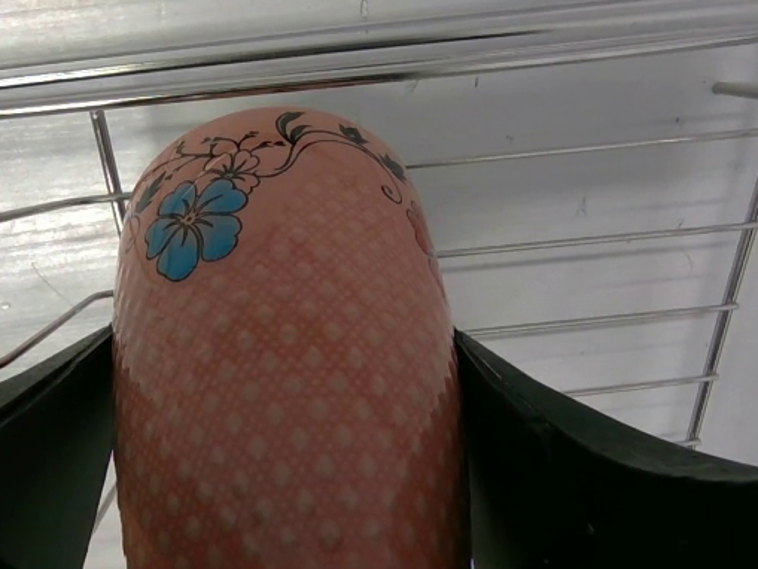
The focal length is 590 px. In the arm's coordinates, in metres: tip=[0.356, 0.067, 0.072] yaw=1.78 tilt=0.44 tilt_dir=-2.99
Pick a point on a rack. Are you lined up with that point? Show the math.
Rack: at (434, 48)
Spot straight below the gripper: (284, 246)
Gap right in the image ~ 0.047 m
Gap up in the image ~ 0.065 m
Image right, in the arm's axes = (cos(yaw), sin(yaw)) = (cos(1.78), sin(1.78)) = (-0.208, 0.978)
Image up, in the arm's axes = (-sin(yaw), cos(yaw)) = (-0.978, -0.208)
Move = gap right * image right + gap up * image up = 0.047 * (-0.208, 0.978) + 0.065 * (-0.978, -0.208) = (-0.073, 0.032) m
Goal = tip + move = (0.356, 0.067) + (-0.073, 0.032) = (0.283, 0.099) m
Distance to move = sqrt((-0.073)**2 + 0.032**2) = 0.080 m
Lined up (within 0.02 m)? 0.080 >= 0.02, so no
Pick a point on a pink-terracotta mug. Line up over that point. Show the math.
Pink-terracotta mug: at (292, 465)
Spot straight below the gripper: (284, 246)
Gap right in the image ~ 0.004 m
Gap up in the image ~ 0.018 m (measured in the arm's xy plane; from this camera angle, the point appears below the landing spot)
Image right, in the arm's axes = (cos(yaw), sin(yaw)) = (cos(1.78), sin(1.78)) = (-0.208, 0.978)
Image up, in the arm's axes = (-sin(yaw), cos(yaw)) = (-0.978, -0.208)
Move = gap right * image right + gap up * image up = 0.004 * (-0.208, 0.978) + 0.018 * (-0.978, -0.208) = (-0.018, 0.000) m
Goal = tip + move = (0.356, 0.067) + (-0.018, 0.000) = (0.338, 0.067) m
Distance to move = sqrt((-0.018)**2 + 0.000**2) = 0.018 m
Already lined up (within 0.02 m)? 0.018 < 0.02, so yes
